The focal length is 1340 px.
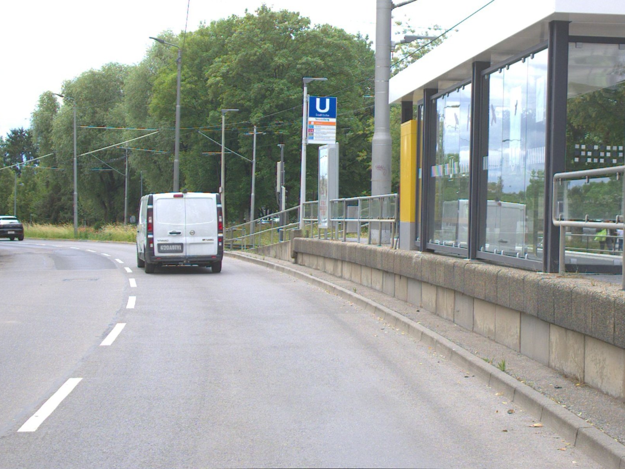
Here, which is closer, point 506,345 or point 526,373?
point 526,373

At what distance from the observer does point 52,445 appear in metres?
8.87

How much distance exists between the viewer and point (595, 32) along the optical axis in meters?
12.5

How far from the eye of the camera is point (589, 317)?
10.2 meters

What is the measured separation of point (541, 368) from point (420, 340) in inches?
159

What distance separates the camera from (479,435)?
9173 millimetres

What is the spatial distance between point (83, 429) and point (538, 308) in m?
4.47

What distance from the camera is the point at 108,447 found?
349 inches

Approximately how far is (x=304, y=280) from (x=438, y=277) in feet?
37.6

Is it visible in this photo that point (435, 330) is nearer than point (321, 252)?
Yes

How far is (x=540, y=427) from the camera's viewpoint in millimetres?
9533

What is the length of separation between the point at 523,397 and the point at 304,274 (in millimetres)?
20170

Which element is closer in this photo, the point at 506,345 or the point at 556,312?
the point at 556,312

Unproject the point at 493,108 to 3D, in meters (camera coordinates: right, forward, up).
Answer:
(2.10, 15.52, 1.45)

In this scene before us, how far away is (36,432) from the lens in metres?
9.39

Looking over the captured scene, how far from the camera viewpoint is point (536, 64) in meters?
13.5

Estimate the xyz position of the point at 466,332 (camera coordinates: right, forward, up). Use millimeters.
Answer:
(1797, 15632, -1130)

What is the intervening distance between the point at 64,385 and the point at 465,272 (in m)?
5.62

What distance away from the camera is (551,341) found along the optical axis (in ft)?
39.2

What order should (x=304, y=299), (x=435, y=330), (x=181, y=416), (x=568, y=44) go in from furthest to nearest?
(x=304, y=299) → (x=435, y=330) → (x=568, y=44) → (x=181, y=416)

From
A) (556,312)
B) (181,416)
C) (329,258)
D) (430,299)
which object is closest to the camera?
(181,416)

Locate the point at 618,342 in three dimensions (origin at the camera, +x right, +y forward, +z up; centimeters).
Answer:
(214, 935, -75)

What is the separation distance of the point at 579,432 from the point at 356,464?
152 centimetres
